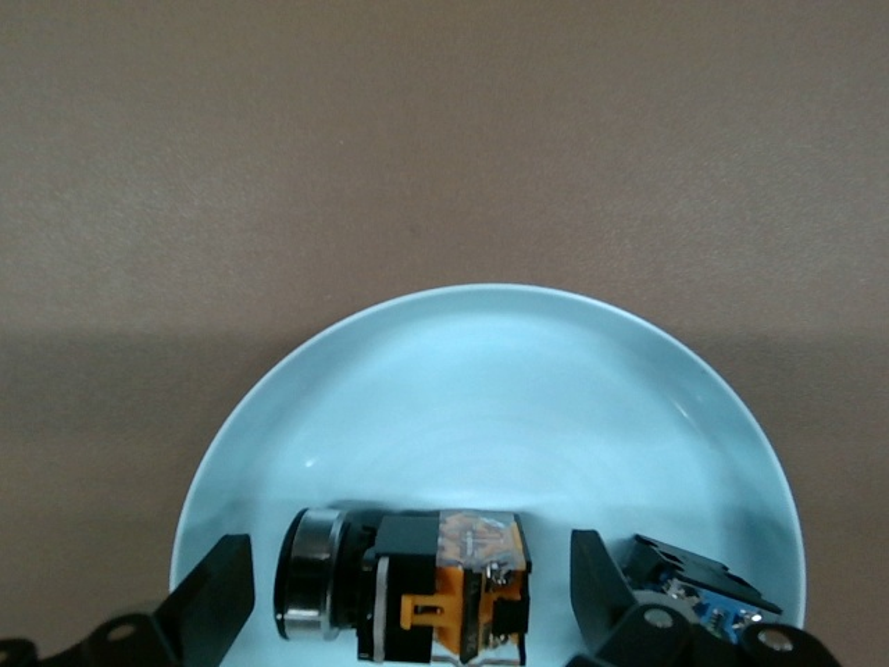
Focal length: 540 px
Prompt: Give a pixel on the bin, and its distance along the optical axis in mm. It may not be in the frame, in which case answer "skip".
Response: skip

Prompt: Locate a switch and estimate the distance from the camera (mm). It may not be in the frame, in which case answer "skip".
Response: (417,587), 136 millimetres

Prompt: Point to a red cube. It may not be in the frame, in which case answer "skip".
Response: skip

